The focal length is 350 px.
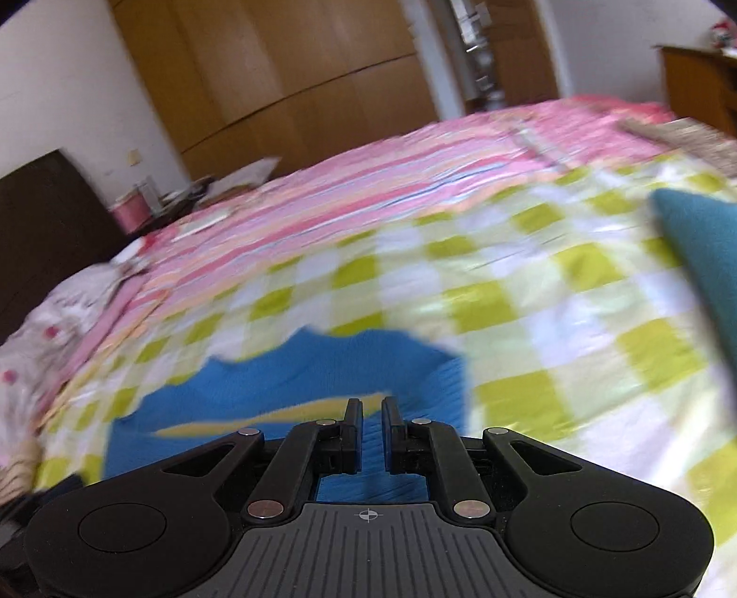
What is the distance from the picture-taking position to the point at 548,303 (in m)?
0.26

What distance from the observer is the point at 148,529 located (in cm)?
4.1

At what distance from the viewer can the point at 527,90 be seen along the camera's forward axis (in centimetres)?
202.1

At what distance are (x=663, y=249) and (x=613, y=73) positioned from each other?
7.794ft

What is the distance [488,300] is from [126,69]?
2.55 m

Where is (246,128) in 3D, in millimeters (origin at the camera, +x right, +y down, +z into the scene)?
(-752, -1073, 1919)

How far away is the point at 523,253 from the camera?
32.2 centimetres

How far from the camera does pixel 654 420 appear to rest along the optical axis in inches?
5.89

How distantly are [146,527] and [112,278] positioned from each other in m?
0.95

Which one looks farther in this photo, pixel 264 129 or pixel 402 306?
pixel 264 129

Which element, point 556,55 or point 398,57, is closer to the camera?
point 398,57

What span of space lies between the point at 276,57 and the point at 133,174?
1.05 meters

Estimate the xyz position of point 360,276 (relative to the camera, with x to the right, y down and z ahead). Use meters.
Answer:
(-0.008, -0.024, 0.383)

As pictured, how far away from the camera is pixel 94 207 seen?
43.31 inches

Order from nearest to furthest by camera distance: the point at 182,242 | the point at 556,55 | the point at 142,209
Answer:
the point at 182,242, the point at 142,209, the point at 556,55

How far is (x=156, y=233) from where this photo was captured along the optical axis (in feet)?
3.95

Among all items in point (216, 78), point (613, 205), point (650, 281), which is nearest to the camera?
point (650, 281)

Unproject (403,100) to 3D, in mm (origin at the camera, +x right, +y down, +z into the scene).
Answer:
(209, -1204, 1875)

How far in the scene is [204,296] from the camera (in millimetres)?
553

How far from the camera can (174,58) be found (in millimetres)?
1578

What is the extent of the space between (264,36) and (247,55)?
0.510 ft

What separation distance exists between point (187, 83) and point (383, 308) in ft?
7.39

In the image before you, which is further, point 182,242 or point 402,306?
point 182,242
